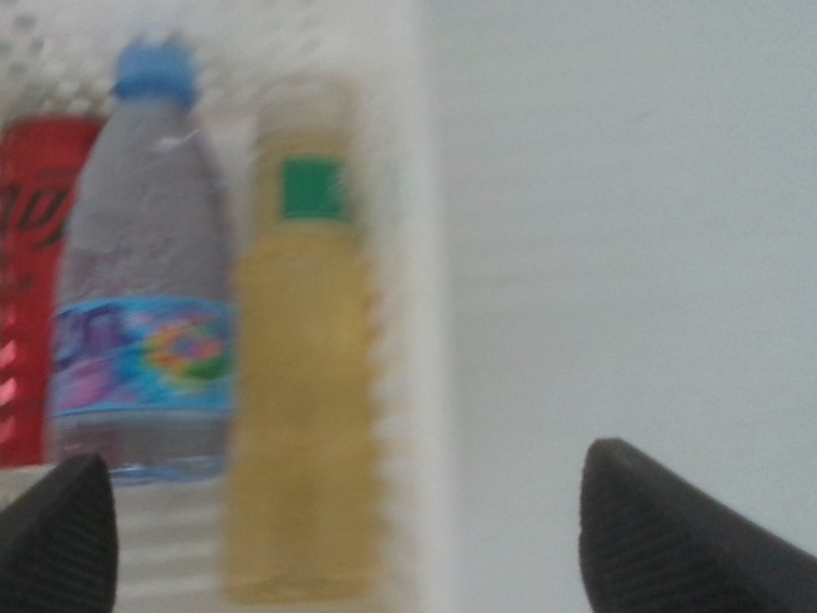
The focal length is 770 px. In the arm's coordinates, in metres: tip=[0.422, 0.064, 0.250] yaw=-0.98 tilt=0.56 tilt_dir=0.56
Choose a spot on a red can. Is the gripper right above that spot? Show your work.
Red can: at (43, 150)
Where the gripper would land: (336, 468)
Offset right in the picture ≈ -0.117 m
Offset up in the picture ≈ 0.138 m
Picture right, in the arm's axes = (cos(yaw), sin(yaw)) = (cos(-0.98), sin(-0.98)) = (0.557, -0.830)
Picture up, in the arm's axes = (-sin(yaw), cos(yaw)) = (0.830, 0.557)
Move = offset right × picture right + offset up × picture up = -0.117 × (0.557, -0.830) + 0.138 × (0.830, 0.557) = (0.049, 0.174) m
Goal = tip + move = (0.422, 0.064) + (0.049, 0.174) = (0.471, 0.238) m
Distance to move = √(0.049² + 0.174²) = 0.181 m
Lined up (within 0.02 m)? 0.181 ≥ 0.02, so no
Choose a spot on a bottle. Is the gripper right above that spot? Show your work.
Bottle: at (142, 383)
Where the gripper would land: (336, 468)
Offset right in the picture ≈ -0.065 m
Offset up in the picture ≈ 0.031 m
Picture right, in the arm's axes = (cos(yaw), sin(yaw)) = (cos(-0.98), sin(-0.98)) = (0.557, -0.830)
Picture up, in the arm's axes = (-sin(yaw), cos(yaw)) = (0.830, 0.557)
Move = offset right × picture right + offset up × picture up = -0.065 × (0.557, -0.830) + 0.031 × (0.830, 0.557) = (-0.010, 0.071) m
Goal = tip + move = (0.422, 0.064) + (-0.010, 0.071) = (0.412, 0.135) m
Distance to move = √((-0.010)² + 0.071²) = 0.072 m
Lined up (within 0.02 m)? 0.072 ≥ 0.02, so no
